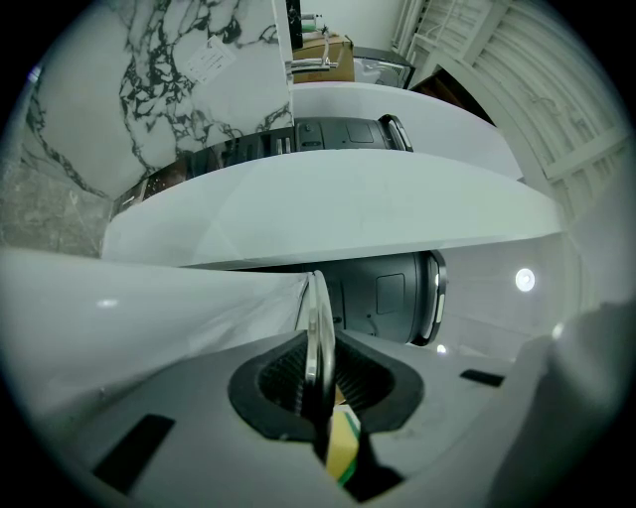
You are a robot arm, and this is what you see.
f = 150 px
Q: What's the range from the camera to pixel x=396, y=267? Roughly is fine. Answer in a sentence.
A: It's 55 centimeters away.
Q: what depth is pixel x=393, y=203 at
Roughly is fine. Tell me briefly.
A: About 26 centimeters from the camera.
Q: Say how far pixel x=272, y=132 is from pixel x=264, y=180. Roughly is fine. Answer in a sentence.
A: I'd say 60 centimeters.
